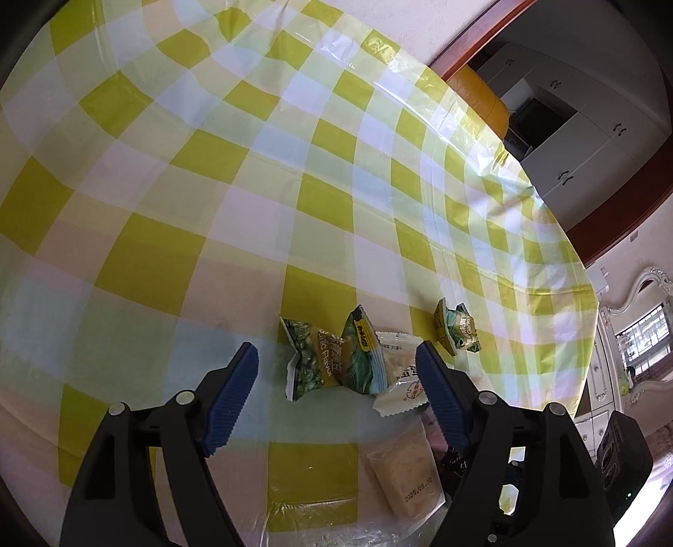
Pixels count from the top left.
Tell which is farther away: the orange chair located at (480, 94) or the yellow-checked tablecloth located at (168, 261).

the orange chair

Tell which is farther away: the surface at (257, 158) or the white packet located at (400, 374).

the surface at (257, 158)

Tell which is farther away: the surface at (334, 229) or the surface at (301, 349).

the surface at (334, 229)

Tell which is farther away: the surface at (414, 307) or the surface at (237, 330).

the surface at (414, 307)

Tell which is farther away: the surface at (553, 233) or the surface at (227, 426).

the surface at (553, 233)

